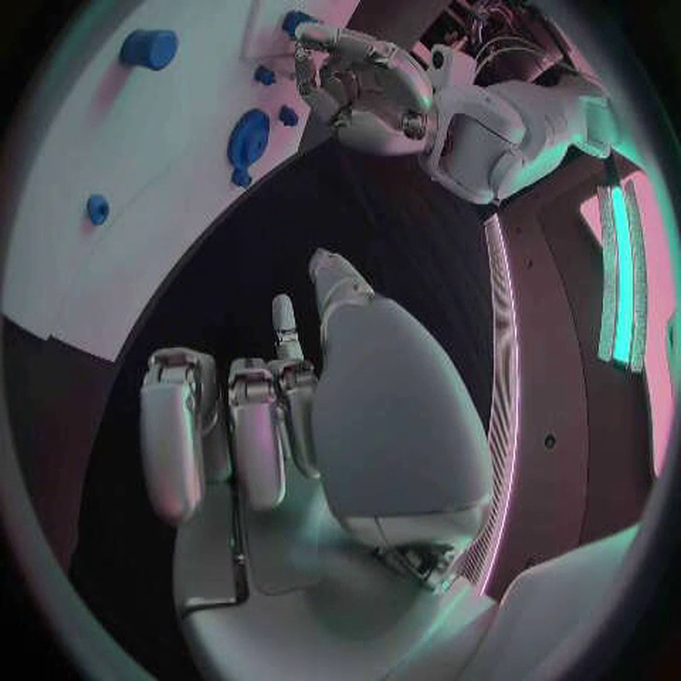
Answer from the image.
Q1. Looking at this photo, what's the depth of the spot at pixel (187, 193)?
A1. 14.3 cm.

Q2. What's the camera depth reading for the spot at pixel (203, 180)?
A2. 15.2 cm.

Q3. Estimate the real-world distance between the spot at pixel (210, 192) and the spot at pixel (246, 145).
A3. 6.2 cm.

